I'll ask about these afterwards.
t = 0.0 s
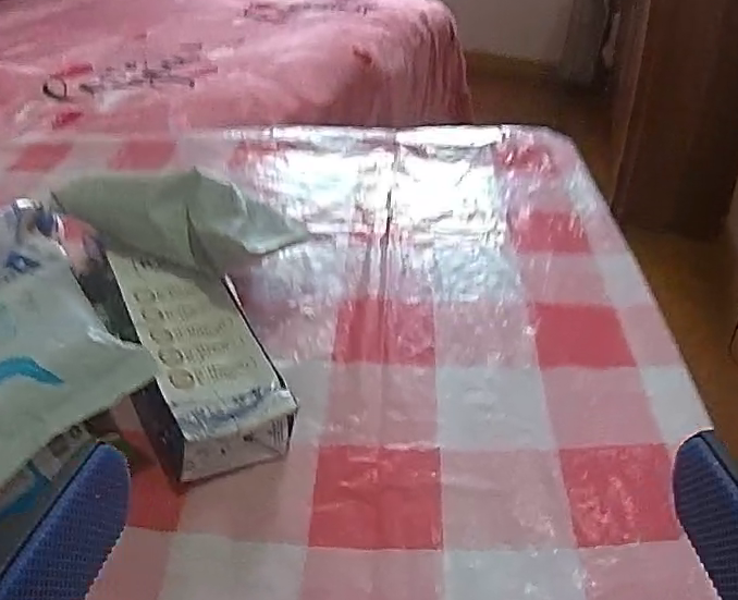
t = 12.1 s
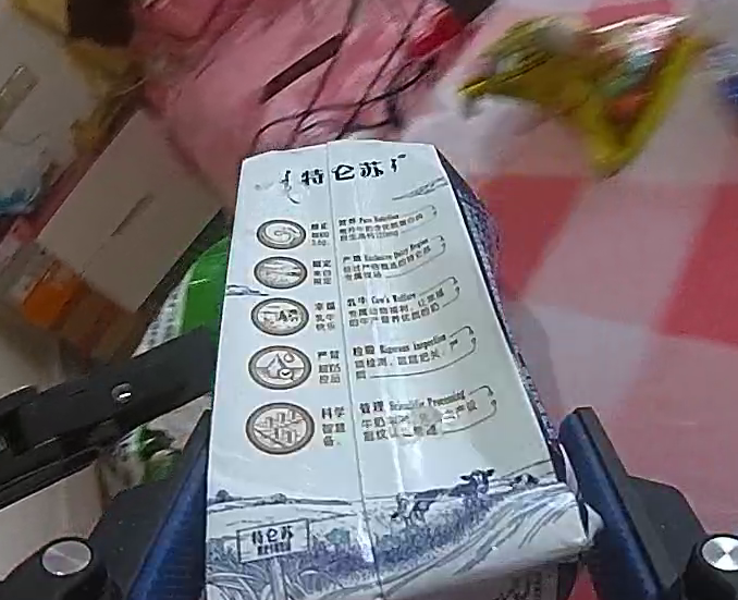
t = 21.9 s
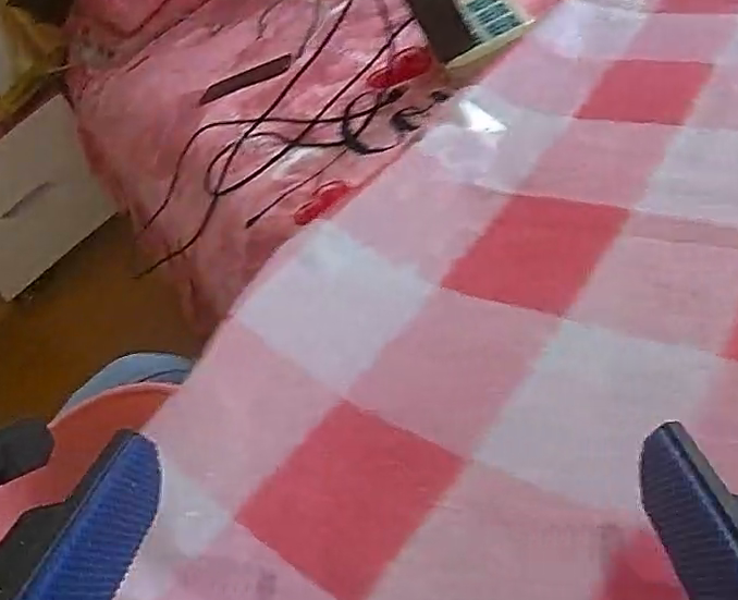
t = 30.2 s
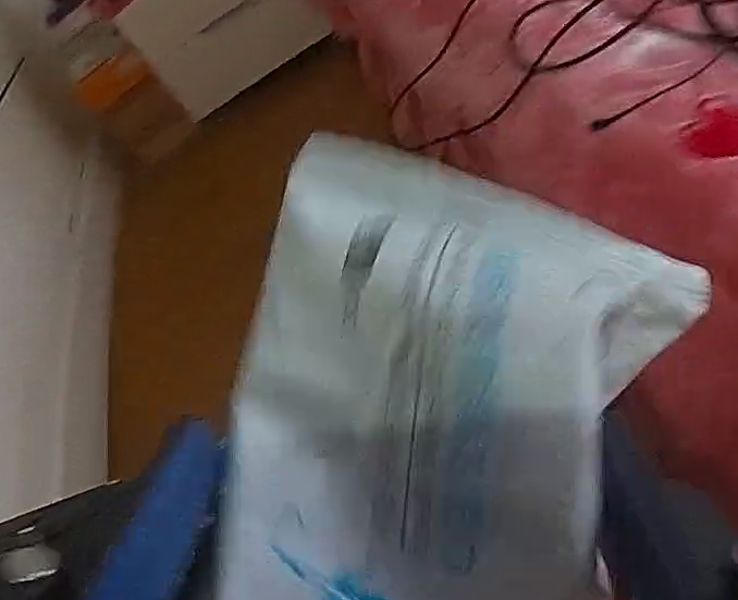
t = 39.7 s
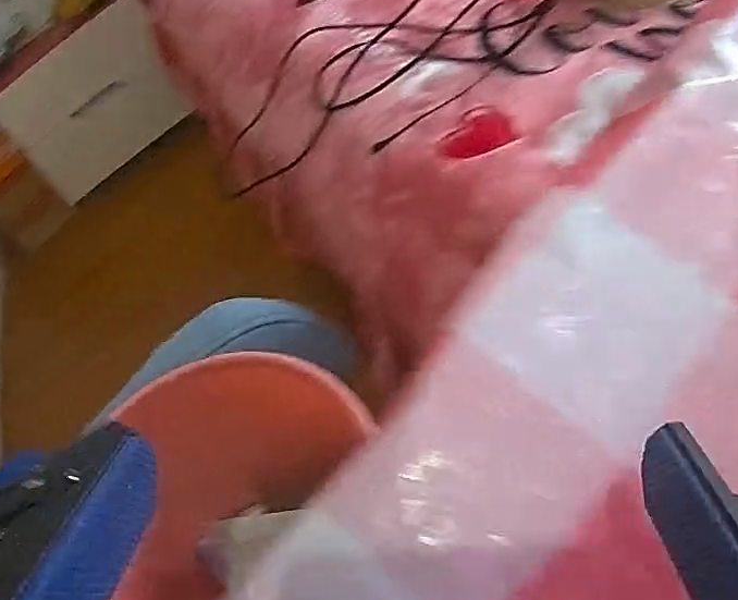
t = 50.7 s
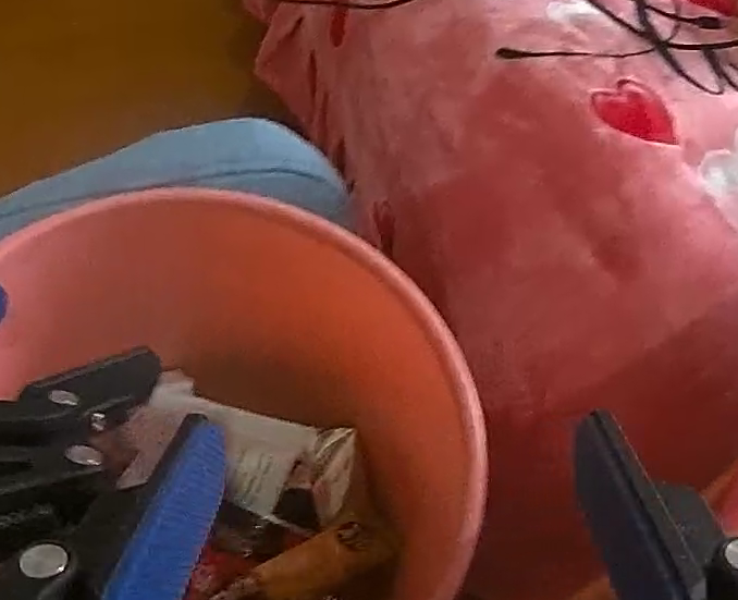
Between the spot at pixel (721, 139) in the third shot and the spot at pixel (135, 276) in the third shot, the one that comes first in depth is the spot at pixel (721, 139) in the third shot.
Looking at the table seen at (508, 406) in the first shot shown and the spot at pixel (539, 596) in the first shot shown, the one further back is the table seen at (508, 406) in the first shot shown.
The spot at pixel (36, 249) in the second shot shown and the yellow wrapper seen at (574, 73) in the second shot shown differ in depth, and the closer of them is the yellow wrapper seen at (574, 73) in the second shot shown.
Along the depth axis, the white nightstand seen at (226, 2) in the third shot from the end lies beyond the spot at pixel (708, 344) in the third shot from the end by 1.28 metres.
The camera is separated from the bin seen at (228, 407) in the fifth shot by 0.37 metres.
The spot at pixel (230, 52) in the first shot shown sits 1.14 metres from the camera.
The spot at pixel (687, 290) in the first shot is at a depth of 1.39 metres.
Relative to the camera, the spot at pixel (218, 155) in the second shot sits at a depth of 1.03 metres.
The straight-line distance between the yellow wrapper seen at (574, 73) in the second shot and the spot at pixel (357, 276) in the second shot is 0.16 metres.
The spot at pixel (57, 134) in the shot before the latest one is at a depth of 1.65 metres.
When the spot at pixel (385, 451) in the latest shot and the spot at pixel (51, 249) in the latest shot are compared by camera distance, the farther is the spot at pixel (385, 451) in the latest shot.
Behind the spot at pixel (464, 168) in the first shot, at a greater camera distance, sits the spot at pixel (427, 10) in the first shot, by 1.00 metres.
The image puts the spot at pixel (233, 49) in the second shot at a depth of 1.35 metres.
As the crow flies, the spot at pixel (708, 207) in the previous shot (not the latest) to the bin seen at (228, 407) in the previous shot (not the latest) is 0.27 metres.
